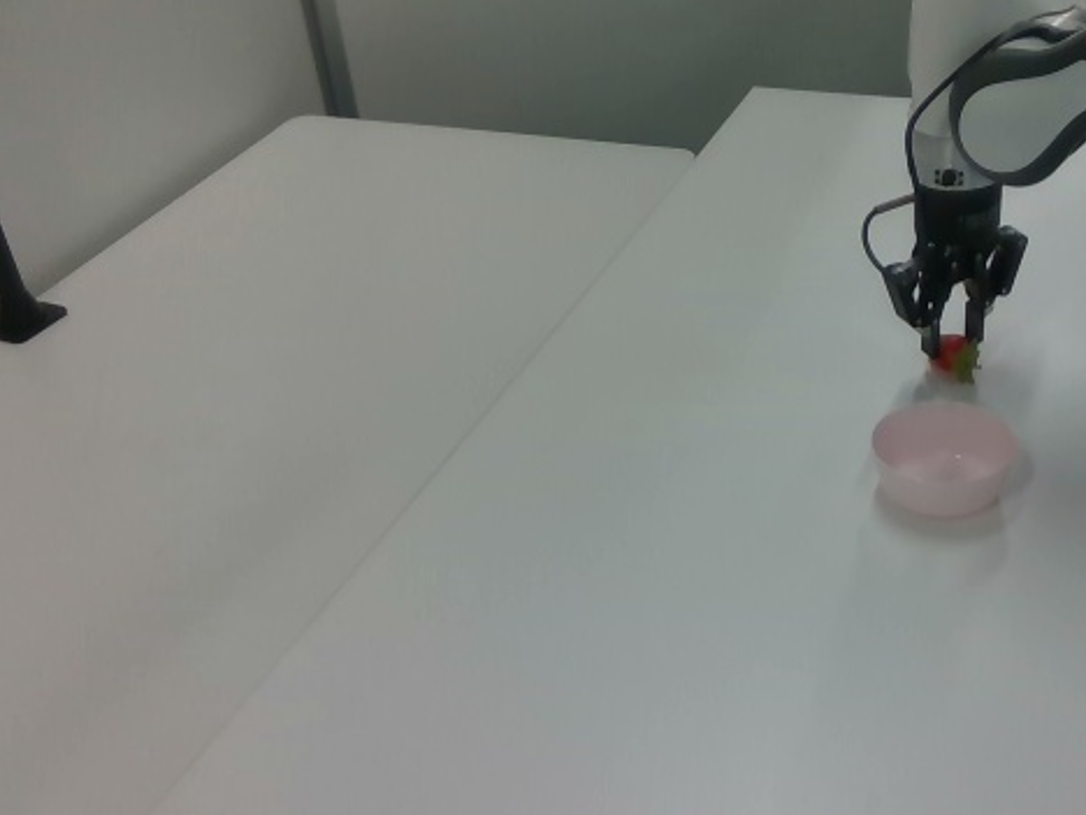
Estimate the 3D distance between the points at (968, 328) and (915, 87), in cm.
26.1
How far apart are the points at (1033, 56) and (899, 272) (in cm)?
27.2
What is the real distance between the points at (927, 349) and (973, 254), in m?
0.099
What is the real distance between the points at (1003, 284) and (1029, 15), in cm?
27.5
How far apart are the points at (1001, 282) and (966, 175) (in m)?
0.152
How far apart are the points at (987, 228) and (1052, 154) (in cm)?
18.9
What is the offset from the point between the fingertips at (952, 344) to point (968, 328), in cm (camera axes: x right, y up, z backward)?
1.6, 1.6, -0.5
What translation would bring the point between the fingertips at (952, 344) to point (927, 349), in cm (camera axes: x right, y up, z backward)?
-2.8, -0.6, 2.1
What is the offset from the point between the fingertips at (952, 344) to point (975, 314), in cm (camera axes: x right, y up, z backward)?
1.8, 2.6, 1.5
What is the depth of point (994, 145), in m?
1.029
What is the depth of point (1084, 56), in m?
0.974
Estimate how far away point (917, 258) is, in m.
1.243
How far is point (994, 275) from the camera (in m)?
1.305
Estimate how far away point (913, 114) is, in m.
1.167
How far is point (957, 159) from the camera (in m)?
1.158
